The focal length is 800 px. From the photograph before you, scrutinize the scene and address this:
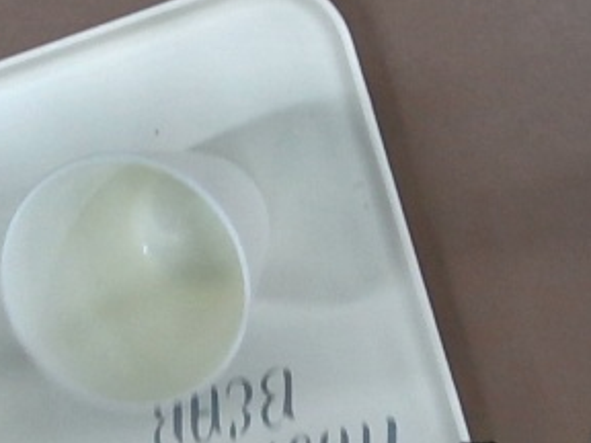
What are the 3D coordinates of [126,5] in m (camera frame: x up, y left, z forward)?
(0.084, 0.066, 0.301)

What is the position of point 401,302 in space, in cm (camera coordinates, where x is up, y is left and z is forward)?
(-3.0, -4.0, 30.6)

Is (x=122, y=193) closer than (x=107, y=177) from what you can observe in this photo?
No

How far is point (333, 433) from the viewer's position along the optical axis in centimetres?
32.2

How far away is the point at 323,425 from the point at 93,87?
0.162 metres

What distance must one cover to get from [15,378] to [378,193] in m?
0.175

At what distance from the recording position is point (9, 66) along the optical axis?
307 millimetres

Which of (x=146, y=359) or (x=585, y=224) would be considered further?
(x=585, y=224)

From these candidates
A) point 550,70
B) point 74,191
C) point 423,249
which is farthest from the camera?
point 423,249

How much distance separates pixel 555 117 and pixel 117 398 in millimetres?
178

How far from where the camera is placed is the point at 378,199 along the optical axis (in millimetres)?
299

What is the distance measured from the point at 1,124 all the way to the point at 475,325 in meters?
0.204

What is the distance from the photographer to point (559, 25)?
0.912 feet

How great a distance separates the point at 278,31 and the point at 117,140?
0.077 m

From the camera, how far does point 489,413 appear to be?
31.2cm

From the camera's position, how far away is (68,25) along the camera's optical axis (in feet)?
1.006

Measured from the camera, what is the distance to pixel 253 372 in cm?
32.2

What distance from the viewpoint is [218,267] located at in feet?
1.035

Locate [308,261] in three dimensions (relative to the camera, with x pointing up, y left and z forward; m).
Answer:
(-0.015, -0.005, 0.309)

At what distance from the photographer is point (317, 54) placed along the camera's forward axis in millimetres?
290

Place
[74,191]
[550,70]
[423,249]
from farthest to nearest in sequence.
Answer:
[423,249] > [550,70] > [74,191]

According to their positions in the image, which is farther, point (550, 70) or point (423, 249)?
point (423, 249)
